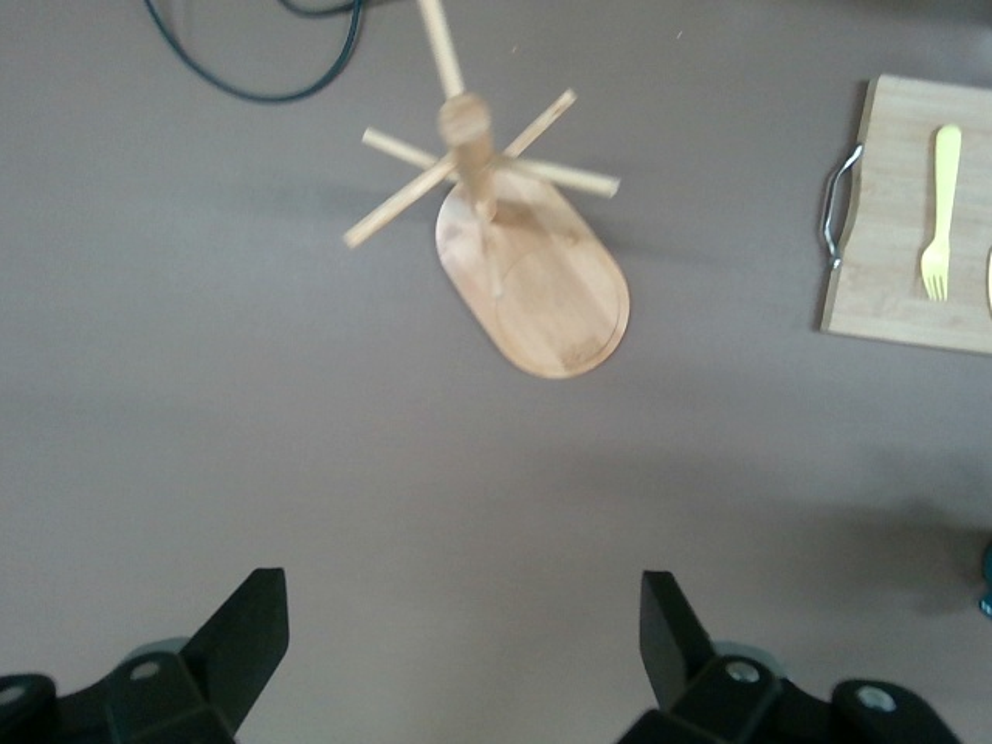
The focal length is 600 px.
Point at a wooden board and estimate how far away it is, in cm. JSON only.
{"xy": [876, 298], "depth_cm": 57.2}
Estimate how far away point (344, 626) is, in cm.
63.0
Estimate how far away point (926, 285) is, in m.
0.57
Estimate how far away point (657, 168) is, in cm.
57.5
